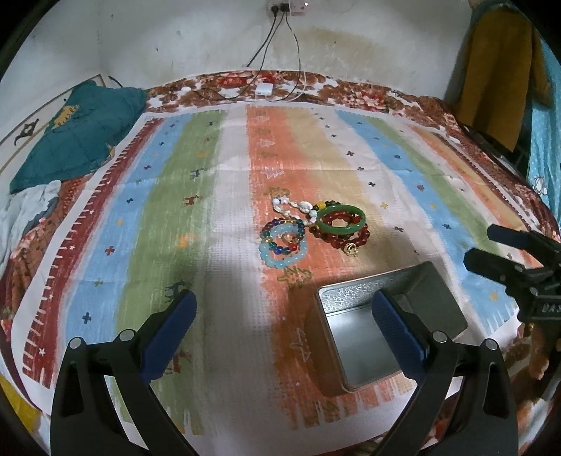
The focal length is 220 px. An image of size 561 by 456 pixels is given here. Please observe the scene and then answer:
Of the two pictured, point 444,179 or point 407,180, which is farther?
point 444,179

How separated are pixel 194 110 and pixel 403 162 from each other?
0.693m

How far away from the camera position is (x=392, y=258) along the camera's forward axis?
0.927 ft

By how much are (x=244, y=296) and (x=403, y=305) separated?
19.2 cm

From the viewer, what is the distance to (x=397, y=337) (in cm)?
7.6

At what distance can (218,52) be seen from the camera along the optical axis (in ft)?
2.360

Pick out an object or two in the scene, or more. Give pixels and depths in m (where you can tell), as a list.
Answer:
- light blue bead bracelet [281,263]
- striped cloth [168,196]: 0.331 m
- green bangle [342,219]
- teal quilt [81,130]
- open metal tin [365,333]: 0.207 m
- white bead string [291,209]

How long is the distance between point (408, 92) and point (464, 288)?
4.071ft

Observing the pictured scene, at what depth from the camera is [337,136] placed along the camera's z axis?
53.7cm

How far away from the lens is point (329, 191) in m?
0.372

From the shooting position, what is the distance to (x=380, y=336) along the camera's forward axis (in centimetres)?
20.6

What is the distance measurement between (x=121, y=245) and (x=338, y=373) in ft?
1.046

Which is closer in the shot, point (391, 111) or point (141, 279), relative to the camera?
point (141, 279)

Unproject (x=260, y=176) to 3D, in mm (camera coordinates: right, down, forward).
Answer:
(-43, -100, 383)

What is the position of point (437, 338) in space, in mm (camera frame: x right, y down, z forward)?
(58, 40, 59)

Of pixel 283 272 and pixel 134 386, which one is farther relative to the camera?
pixel 283 272

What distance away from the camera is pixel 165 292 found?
0.219m

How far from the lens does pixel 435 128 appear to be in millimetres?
807
